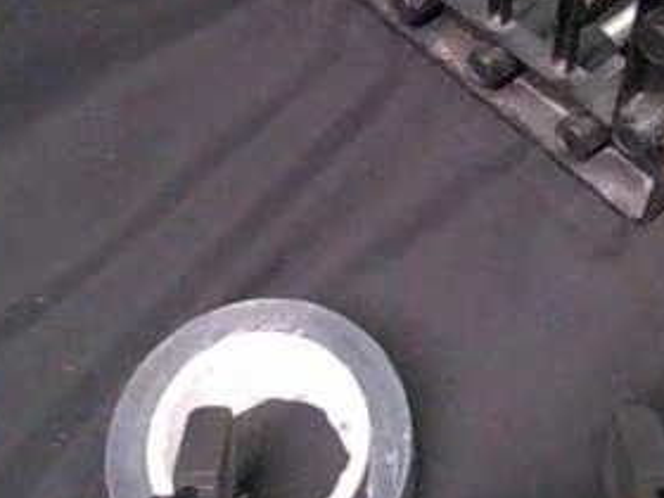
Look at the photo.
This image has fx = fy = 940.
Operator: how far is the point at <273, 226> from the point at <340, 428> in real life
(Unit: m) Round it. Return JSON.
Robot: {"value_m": 0.06}
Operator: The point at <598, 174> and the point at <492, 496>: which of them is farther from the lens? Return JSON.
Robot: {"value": "point at <598, 174>"}
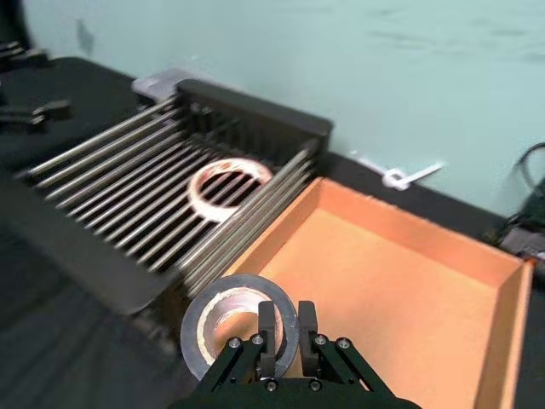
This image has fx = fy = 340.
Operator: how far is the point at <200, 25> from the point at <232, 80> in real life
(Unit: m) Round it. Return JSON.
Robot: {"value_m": 0.09}
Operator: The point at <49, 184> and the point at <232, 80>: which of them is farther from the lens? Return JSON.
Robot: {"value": "point at <232, 80>"}
